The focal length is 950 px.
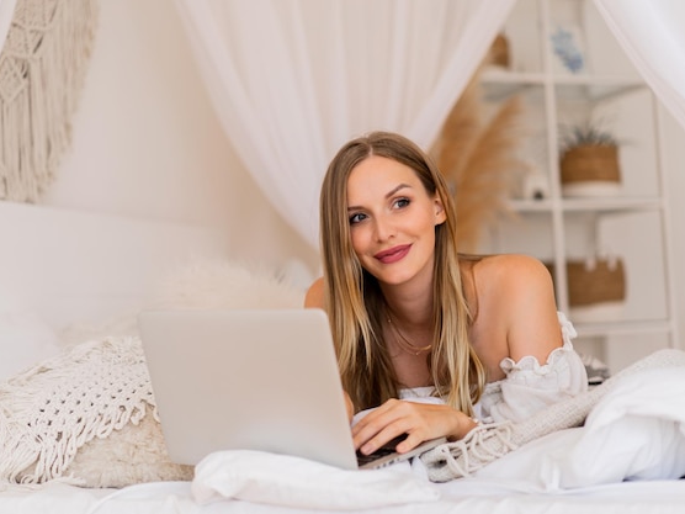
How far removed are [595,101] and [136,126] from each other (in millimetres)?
2506

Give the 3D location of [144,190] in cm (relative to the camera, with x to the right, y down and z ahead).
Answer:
(-67, -23, 321)

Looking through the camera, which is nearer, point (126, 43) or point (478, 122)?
point (126, 43)

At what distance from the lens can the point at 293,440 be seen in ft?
4.50

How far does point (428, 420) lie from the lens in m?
1.53

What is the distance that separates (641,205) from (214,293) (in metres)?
2.70

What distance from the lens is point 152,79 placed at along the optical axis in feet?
10.9

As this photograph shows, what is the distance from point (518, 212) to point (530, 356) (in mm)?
2653

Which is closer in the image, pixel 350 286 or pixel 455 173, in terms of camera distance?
pixel 350 286

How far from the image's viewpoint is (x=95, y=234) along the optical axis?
8.90 ft

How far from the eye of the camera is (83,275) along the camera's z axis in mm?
2631

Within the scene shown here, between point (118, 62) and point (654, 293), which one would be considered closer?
point (118, 62)

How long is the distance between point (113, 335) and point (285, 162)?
86cm

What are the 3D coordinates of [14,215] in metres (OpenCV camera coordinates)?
(-0.80, -0.10, 2.32)

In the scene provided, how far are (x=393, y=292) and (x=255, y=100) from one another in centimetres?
81

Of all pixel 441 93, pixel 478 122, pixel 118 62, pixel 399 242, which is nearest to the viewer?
pixel 399 242

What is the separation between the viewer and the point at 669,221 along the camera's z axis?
4508 mm

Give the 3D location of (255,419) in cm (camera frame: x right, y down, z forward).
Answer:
(-13, 24, 139)

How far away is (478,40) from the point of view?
249 centimetres

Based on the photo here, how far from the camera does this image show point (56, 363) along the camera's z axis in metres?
1.78

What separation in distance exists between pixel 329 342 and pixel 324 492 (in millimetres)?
203

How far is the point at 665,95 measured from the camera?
157 cm

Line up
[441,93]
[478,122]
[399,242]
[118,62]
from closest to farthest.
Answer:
[399,242] → [441,93] → [118,62] → [478,122]
